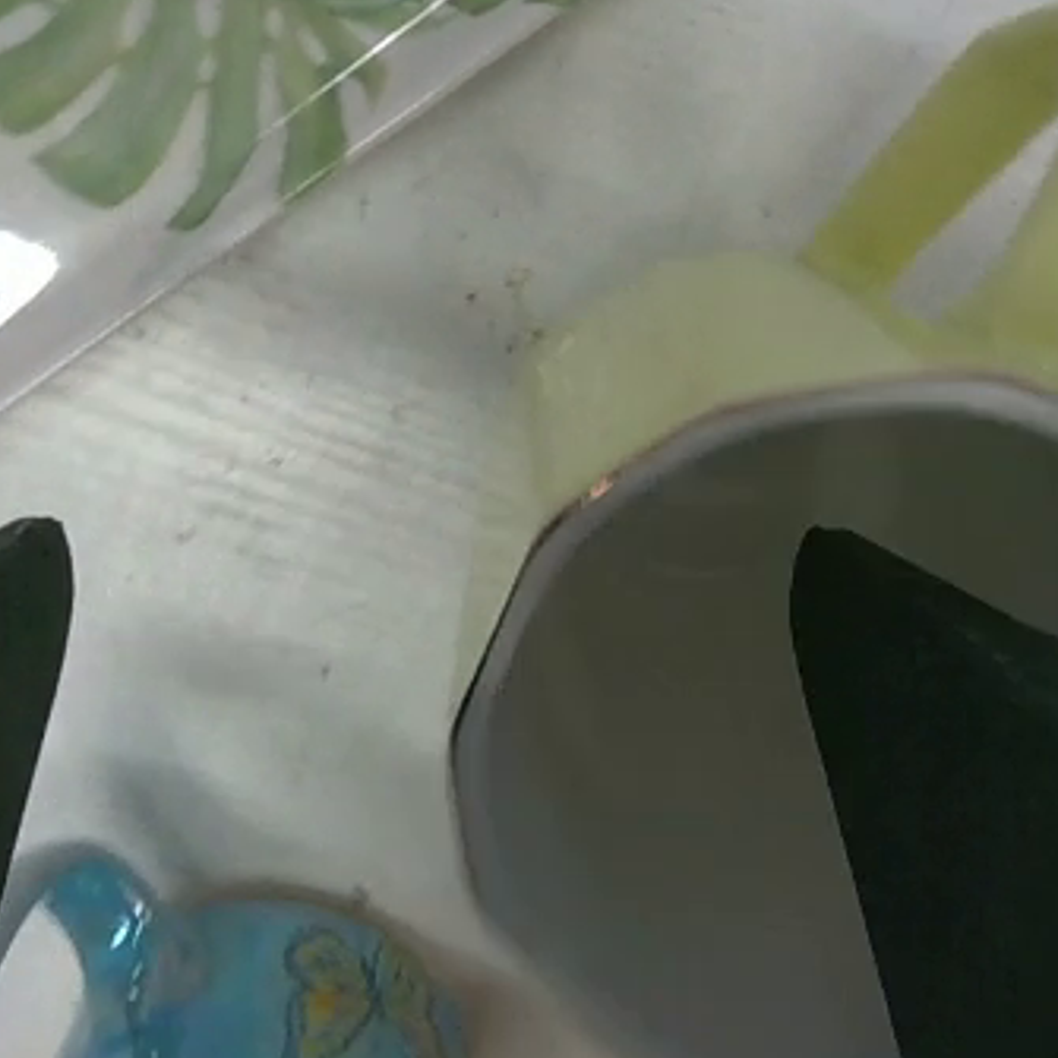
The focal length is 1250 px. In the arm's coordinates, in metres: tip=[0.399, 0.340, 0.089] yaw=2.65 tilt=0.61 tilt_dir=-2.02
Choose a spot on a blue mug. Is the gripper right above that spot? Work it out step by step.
Blue mug: at (247, 1024)
Where the gripper would land: (448, 384)
Offset right in the picture: about -0.035 m
Offset up in the picture: about -0.109 m
Picture right, in the arm's axes = (cos(yaw), sin(yaw)) = (cos(2.65), sin(2.65)) = (-0.882, 0.472)
Picture up, in the arm's axes = (-sin(yaw), cos(yaw)) = (-0.472, -0.882)
Move = offset right * picture right + offset up * picture up = -0.035 * (-0.882, 0.472) + (-0.109) * (-0.472, -0.882) = (0.082, 0.080) m
New position = tip + move = (0.399, 0.340) + (0.082, 0.080) = (0.481, 0.420) m
Distance to move = sqrt(0.082^2 + 0.080^2) = 0.115 m
Lined up (within 0.02 m)? 0.115 >= 0.02, so no
